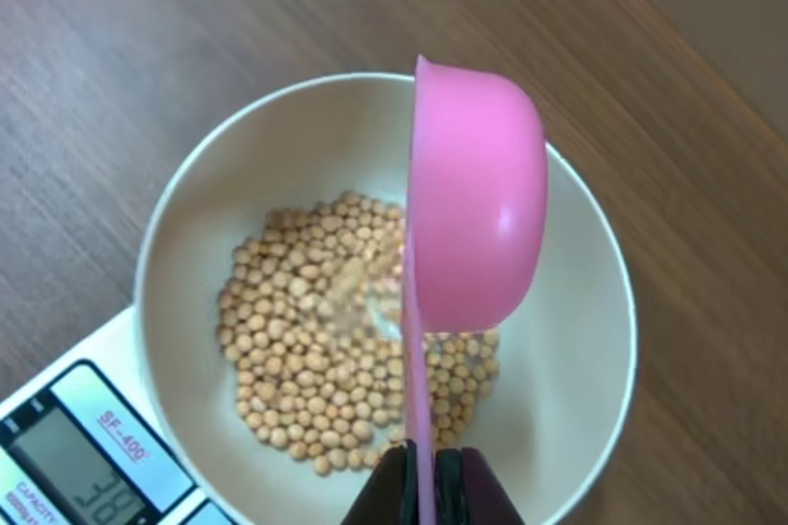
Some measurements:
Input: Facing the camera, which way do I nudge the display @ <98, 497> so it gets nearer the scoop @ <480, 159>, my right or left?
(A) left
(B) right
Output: A
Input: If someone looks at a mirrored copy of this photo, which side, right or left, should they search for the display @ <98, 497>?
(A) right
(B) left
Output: A
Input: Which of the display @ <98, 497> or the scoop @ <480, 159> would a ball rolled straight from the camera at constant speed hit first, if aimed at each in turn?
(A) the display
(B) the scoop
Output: B
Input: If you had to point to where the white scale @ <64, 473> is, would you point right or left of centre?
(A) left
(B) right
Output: A
